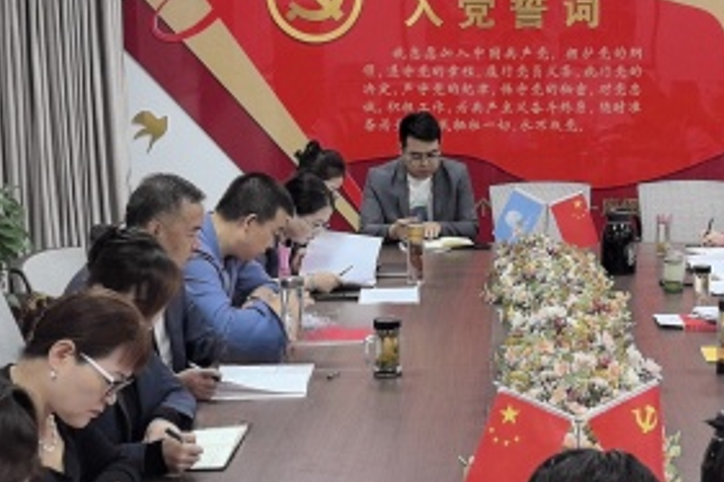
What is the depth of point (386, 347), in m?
3.714
